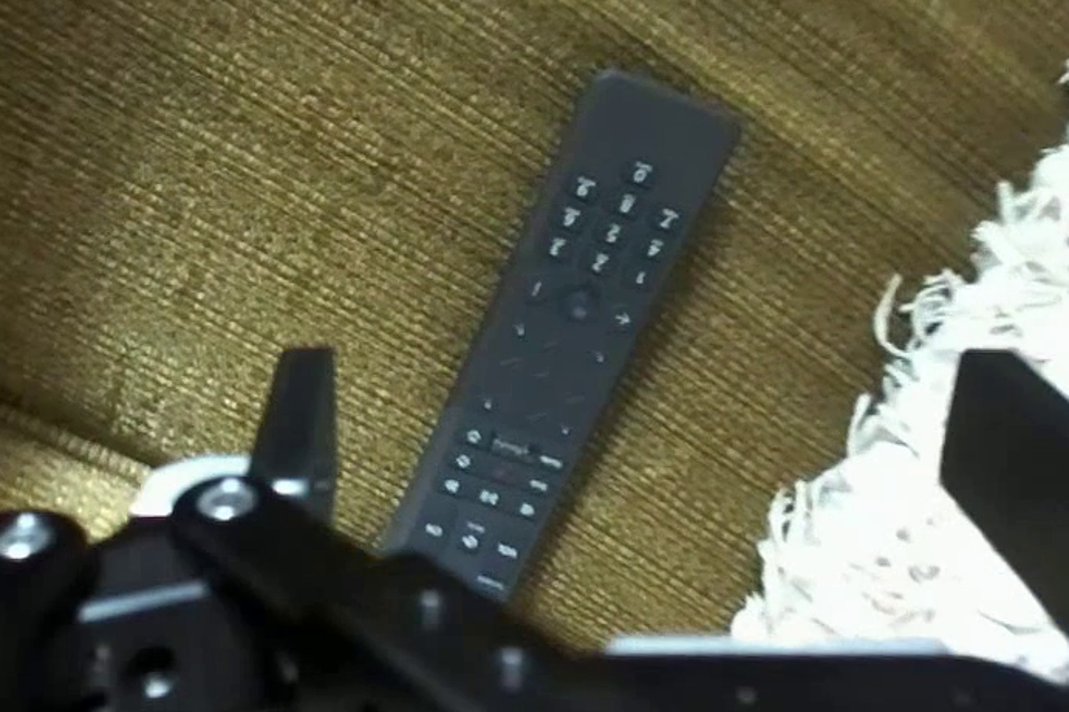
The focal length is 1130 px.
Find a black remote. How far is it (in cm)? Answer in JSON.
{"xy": [568, 325], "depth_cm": 34.1}
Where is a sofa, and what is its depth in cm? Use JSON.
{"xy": [42, 17], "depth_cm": 31.5}
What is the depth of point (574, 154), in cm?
32.2
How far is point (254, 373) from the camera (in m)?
0.354
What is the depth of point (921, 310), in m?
0.345
